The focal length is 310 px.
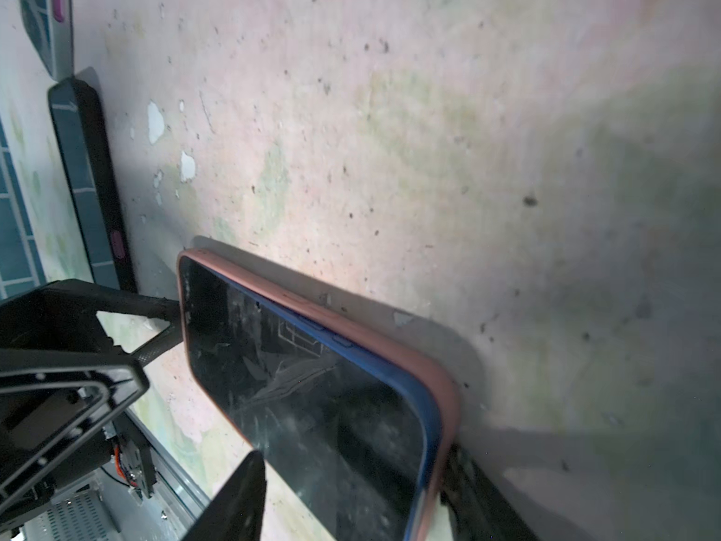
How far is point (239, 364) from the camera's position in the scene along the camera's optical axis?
0.449ft

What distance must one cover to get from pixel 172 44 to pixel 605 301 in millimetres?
181

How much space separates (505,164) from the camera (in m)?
0.07

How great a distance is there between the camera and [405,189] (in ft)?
0.29

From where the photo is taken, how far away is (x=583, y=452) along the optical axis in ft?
0.24

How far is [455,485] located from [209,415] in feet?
0.57

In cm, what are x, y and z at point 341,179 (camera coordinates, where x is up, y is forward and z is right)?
(2.6, 10.0, -0.6)

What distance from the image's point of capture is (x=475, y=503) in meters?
0.07

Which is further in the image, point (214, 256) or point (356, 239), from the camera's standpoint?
point (214, 256)

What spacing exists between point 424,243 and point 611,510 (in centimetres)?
7.3

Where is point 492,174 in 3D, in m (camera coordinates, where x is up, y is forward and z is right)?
(0.020, 0.074, 0.030)

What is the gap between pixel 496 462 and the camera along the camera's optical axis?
0.09 m

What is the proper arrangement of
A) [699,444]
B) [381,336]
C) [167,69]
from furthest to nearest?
1. [167,69]
2. [381,336]
3. [699,444]

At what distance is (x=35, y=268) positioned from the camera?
50.6cm

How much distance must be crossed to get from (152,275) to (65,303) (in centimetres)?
5.9

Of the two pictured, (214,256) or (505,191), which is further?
(214,256)

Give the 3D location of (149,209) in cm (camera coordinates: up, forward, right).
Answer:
(3.5, 19.1, -13.0)

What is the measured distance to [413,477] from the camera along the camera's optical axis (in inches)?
3.41

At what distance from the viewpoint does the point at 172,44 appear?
0.460 ft

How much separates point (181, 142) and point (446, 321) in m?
0.15

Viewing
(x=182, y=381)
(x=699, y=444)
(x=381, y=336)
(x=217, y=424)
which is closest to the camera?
(x=699, y=444)

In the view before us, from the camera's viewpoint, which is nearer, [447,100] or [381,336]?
[447,100]

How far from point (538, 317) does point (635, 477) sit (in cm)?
3.7
